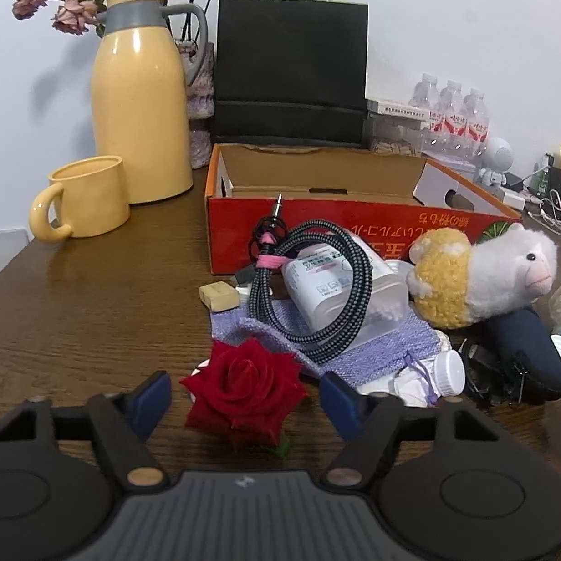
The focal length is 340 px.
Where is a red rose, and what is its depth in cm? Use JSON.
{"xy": [249, 387], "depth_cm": 15.0}
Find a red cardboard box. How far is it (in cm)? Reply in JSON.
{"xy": [413, 190], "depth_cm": 47.8}
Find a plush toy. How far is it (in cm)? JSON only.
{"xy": [459, 284], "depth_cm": 19.8}
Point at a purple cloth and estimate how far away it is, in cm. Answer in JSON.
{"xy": [368, 362], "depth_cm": 19.4}
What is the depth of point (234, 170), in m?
0.46
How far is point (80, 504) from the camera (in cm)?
4.7
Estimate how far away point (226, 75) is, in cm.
47.9
